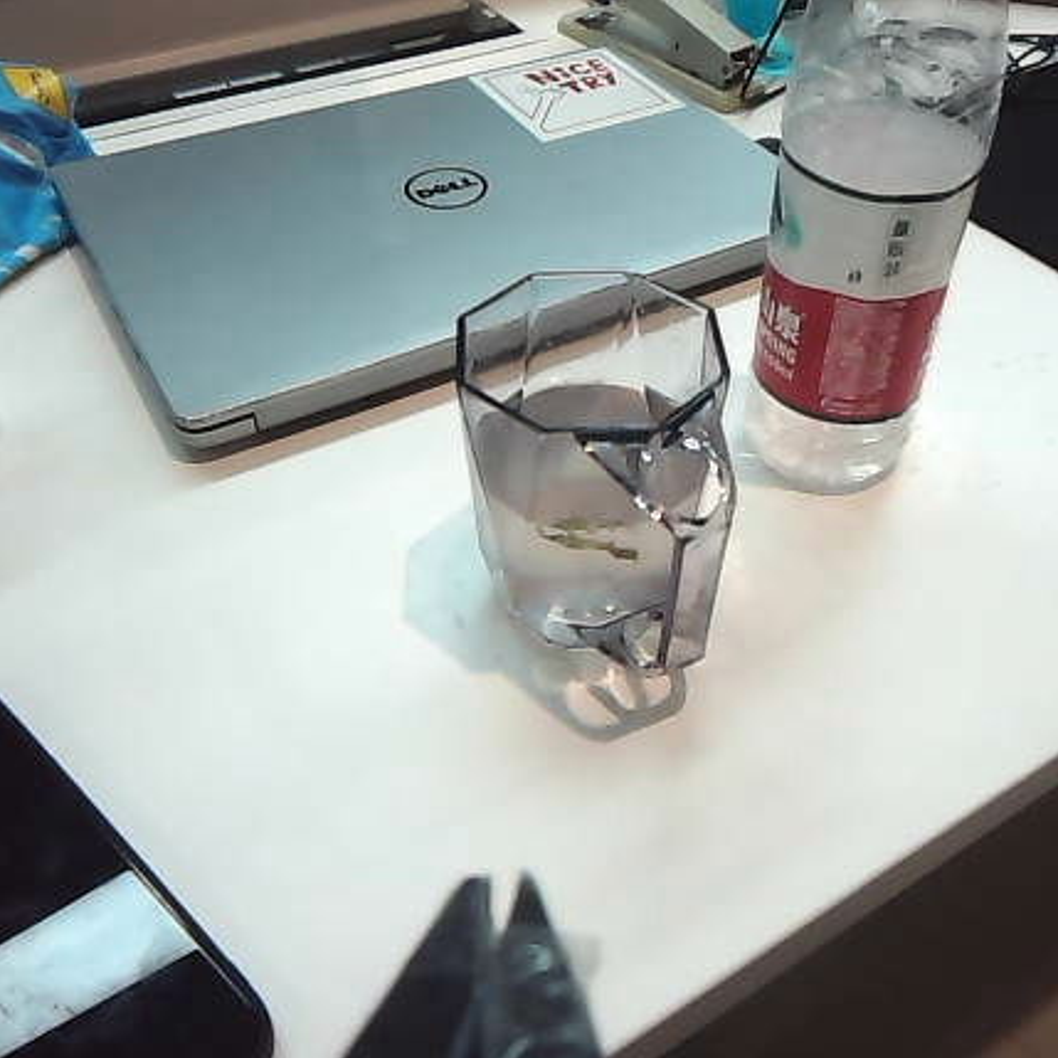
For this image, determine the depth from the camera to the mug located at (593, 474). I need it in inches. 11.7in.
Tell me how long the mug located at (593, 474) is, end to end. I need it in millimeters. 119mm.
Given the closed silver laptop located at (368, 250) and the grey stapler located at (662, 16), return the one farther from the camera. The grey stapler.
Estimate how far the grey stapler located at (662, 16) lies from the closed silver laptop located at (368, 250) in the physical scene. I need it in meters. 0.281m.
